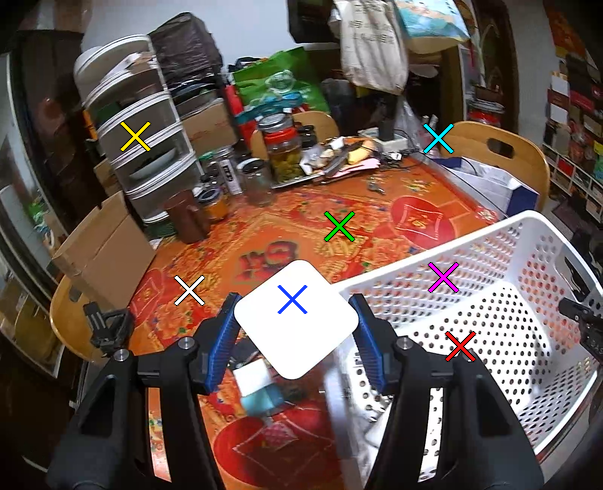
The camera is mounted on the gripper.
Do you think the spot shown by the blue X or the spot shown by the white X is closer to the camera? The spot shown by the blue X.
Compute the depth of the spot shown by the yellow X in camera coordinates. 440 mm.
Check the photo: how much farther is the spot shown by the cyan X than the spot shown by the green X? 322 mm.
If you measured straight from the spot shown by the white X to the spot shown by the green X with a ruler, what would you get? 328 mm.
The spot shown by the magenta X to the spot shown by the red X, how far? 94 mm.
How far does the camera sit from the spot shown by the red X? 204 mm.
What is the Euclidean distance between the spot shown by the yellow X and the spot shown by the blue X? 598 mm.
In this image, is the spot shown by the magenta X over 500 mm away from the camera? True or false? False.
